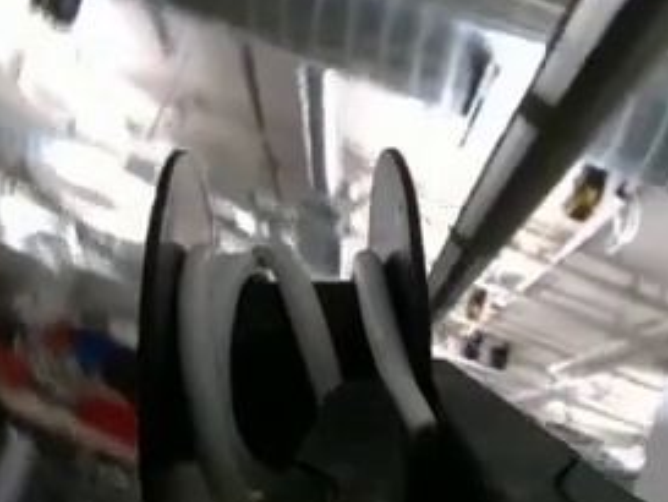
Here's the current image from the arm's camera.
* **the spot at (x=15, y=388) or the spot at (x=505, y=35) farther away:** the spot at (x=15, y=388)
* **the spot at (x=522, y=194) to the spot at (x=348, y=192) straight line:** 2.42 m
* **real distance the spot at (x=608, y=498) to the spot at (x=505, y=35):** 2.51 m
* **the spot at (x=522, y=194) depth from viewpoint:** 2.34 m
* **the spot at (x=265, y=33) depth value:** 2.75 m
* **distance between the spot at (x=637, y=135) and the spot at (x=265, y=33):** 1.28 m
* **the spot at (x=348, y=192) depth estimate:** 4.70 m
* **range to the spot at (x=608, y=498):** 0.07 m
